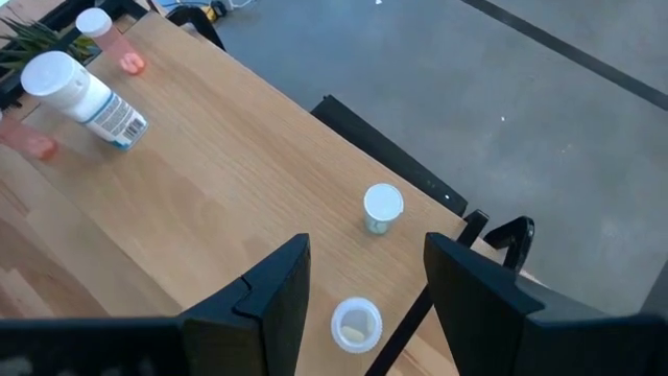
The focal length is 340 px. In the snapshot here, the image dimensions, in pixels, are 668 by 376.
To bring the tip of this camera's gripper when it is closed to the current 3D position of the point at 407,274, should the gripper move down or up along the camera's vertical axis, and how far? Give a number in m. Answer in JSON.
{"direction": "down", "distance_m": 0.050}

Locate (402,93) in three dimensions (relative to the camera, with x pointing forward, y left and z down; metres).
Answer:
(1.496, -0.273, -0.421)

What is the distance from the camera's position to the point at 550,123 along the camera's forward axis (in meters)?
1.417

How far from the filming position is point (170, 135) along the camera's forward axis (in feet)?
1.061

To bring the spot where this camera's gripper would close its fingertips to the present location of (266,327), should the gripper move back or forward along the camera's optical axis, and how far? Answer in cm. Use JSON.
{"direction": "back", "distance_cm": 4.8}

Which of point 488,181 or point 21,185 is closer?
point 21,185

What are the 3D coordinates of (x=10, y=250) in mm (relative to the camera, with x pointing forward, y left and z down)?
(443, 437, 81)

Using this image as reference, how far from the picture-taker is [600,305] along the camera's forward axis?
119.0 cm

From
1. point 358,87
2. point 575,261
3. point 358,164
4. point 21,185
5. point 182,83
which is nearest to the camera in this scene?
point 358,164

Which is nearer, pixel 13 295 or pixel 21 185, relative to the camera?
pixel 13 295

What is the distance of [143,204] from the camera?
301 mm

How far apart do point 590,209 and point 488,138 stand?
466 mm

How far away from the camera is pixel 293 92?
1.519 m

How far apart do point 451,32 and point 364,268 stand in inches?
63.87

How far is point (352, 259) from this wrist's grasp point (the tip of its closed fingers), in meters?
0.174

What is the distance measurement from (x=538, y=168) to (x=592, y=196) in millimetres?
225

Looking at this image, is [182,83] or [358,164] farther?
[182,83]

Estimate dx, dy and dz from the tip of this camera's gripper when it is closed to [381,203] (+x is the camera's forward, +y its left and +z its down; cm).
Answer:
(11.9, -1.7, -0.9)

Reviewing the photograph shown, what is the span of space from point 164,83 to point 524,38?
1.708 m

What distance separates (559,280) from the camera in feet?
4.006

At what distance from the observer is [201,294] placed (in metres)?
0.273

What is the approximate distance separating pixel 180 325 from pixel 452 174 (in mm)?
1410

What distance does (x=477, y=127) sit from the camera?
1.424 metres

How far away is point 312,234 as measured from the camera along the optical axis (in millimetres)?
287

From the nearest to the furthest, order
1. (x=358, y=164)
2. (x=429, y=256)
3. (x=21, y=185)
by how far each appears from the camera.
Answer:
(x=429, y=256), (x=358, y=164), (x=21, y=185)

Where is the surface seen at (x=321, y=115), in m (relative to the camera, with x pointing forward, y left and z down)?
(0.903, 0.050, -0.195)

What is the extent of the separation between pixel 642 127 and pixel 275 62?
63.49 inches
